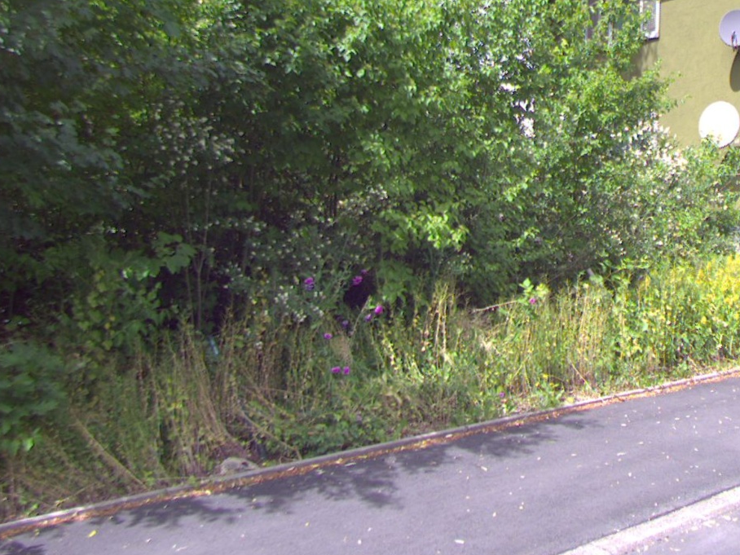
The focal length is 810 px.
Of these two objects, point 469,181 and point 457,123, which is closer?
point 457,123

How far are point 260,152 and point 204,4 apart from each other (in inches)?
45.1

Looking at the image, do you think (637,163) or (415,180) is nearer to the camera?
(415,180)

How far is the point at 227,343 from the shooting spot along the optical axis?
23.6 ft

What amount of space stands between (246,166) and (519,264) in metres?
3.28

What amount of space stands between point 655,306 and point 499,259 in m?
1.49

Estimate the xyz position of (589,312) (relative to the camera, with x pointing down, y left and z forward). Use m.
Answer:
(0.29, -1.86, 6.72)

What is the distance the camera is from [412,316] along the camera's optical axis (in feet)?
22.2

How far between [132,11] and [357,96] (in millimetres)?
1735

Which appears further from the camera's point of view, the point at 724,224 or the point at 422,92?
the point at 724,224

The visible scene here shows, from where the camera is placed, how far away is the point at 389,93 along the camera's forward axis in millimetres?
6328

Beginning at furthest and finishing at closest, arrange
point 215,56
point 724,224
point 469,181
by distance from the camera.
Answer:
point 724,224
point 469,181
point 215,56

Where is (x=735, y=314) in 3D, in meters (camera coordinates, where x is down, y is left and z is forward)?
(0.37, -3.61, 7.66)

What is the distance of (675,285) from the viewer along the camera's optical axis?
739cm

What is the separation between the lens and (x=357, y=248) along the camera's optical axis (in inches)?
269

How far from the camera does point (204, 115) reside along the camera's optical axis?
552 centimetres

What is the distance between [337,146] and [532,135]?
283 centimetres

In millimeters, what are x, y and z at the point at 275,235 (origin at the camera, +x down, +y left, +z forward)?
(-381, 848, 7580)

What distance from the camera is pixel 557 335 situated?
671 cm

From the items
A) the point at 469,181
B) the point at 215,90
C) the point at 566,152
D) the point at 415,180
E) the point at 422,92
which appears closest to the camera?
the point at 215,90

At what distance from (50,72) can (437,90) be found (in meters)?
3.05

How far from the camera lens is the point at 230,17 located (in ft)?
21.1

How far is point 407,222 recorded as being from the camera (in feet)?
20.2
